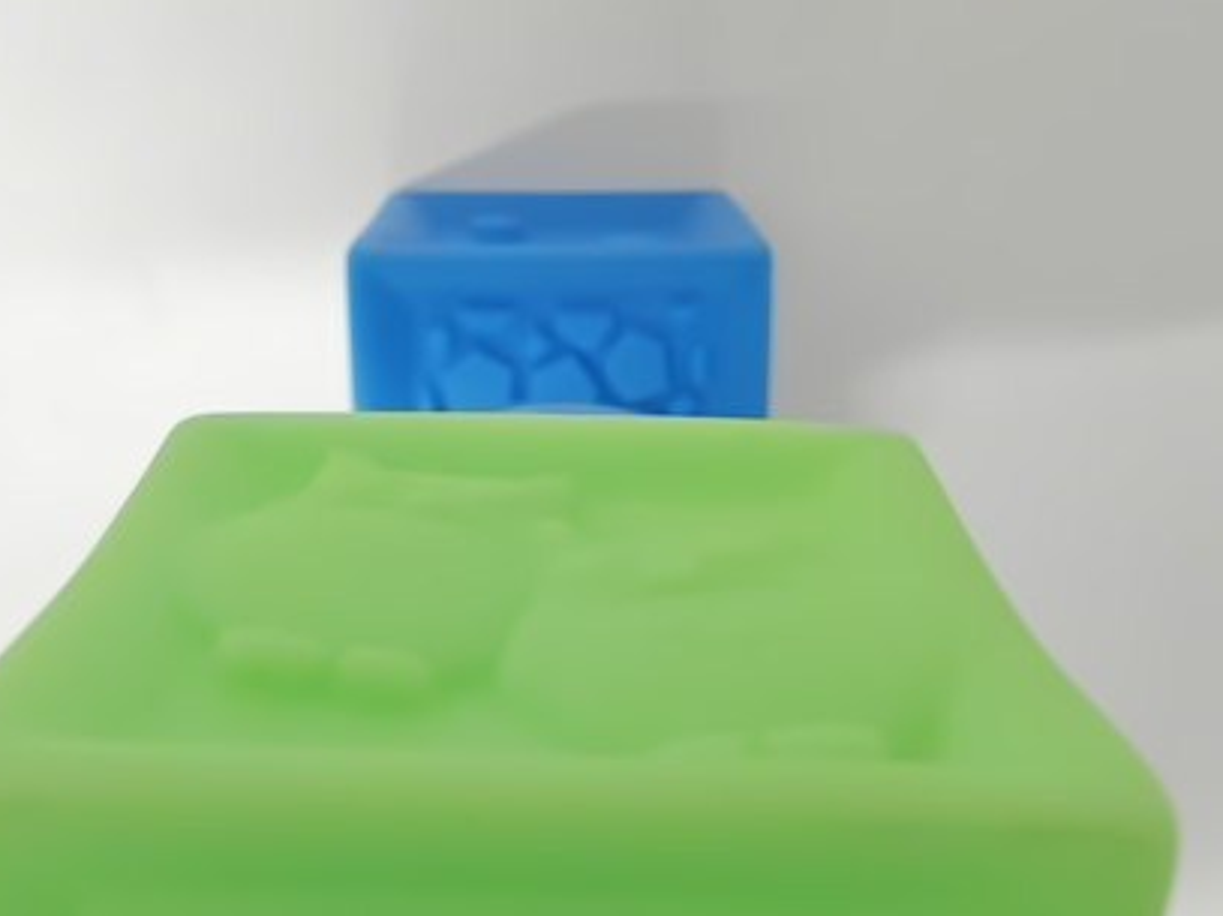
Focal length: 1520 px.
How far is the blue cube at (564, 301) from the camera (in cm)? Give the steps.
Actual size ≈ 5.4 cm
Edge pixels: (349, 299), (770, 304)
Size in the image = √((770 − 349)² + (304 − 299)²) = 421 px
Distance = focal length × actual size / size in the image = 1520 × 5.4 / 421 = 19.5 cm
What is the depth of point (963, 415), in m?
0.249
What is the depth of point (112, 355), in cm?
24.8
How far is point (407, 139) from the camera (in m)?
0.237
